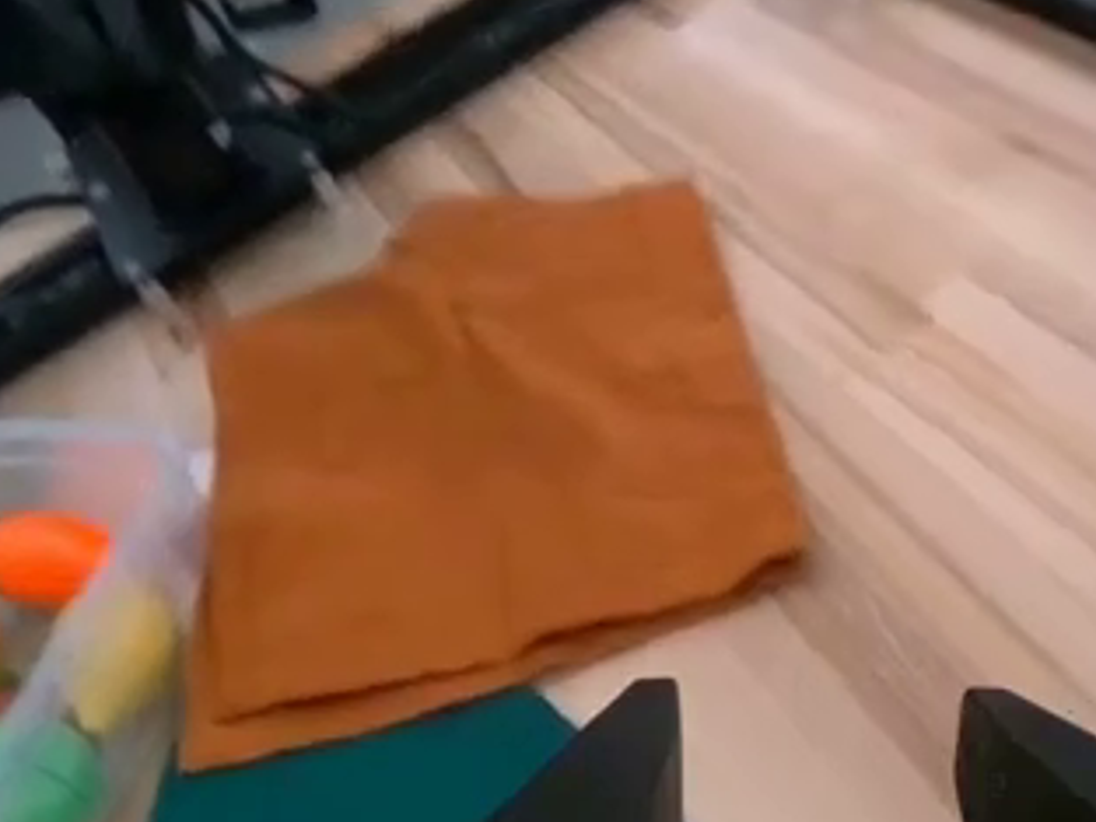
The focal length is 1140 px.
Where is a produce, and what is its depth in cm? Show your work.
Pixel: (124, 666)
Edge pixels: (94, 731), (157, 591)
Apparent span = √((157 − 94)² + (731 − 591)²) = 154 px
Real span ≈ 5.3 cm
Distance = focal length × real span / apparent span = 1140 × 5.3 / 154 = 39.2 cm
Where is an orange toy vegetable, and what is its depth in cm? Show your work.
Pixel: (22, 554)
Edge pixels: (28, 512), (28, 603)
Apparent span = 603 − 512 = 91 px
Real span ≈ 3.7 cm
Distance = focal length × real span / apparent span = 1140 × 3.7 / 91 = 46.4 cm
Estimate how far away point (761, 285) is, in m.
0.477
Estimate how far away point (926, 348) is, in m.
0.427
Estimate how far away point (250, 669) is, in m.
0.408
